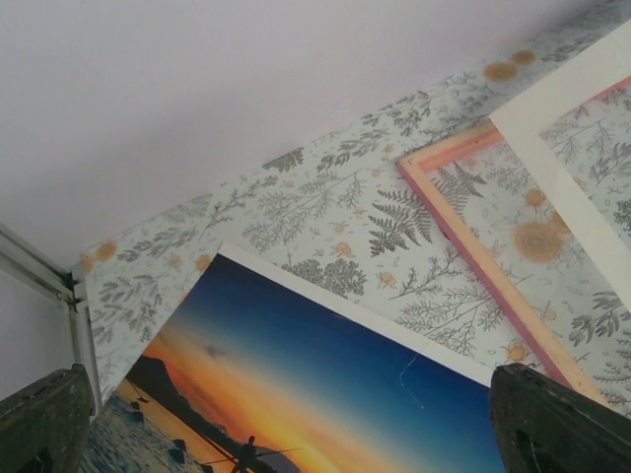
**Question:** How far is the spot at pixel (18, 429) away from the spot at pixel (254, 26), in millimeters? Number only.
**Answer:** 431

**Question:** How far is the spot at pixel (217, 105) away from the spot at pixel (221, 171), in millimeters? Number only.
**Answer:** 98

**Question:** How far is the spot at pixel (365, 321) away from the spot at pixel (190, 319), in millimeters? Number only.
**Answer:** 188

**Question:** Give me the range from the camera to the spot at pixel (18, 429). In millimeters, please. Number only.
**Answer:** 67

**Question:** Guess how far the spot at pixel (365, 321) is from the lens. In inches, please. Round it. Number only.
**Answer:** 17

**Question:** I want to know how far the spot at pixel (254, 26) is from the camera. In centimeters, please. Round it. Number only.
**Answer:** 42

